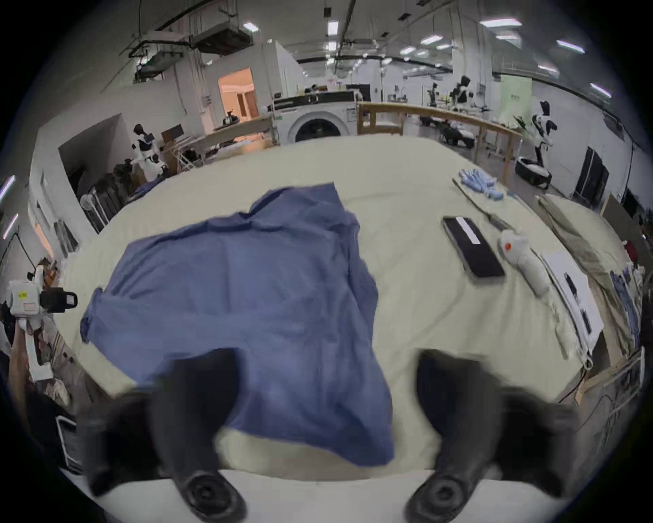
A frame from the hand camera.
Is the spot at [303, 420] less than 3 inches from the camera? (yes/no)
no
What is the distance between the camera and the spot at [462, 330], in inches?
~6.8 inches
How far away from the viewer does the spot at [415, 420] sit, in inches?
~4.9 inches
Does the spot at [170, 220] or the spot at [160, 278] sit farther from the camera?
the spot at [170, 220]
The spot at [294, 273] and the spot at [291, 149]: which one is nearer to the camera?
the spot at [294, 273]
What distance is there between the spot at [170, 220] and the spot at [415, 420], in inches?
~26.7 inches
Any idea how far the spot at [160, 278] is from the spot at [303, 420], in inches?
~12.8 inches
